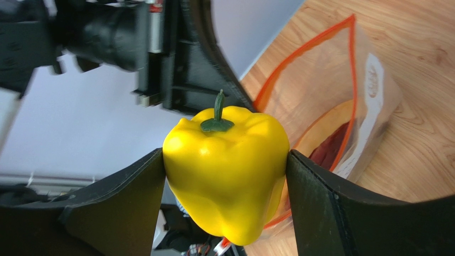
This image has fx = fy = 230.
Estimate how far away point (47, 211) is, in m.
0.051
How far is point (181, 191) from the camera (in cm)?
13.7
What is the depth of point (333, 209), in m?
0.077
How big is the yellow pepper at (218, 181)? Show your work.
Real span ≈ 8.3 cm
Opposite edges: (204, 231), (240, 107)
Span in the image = √((240 - 204)² + (231 - 107)²) = 129 px
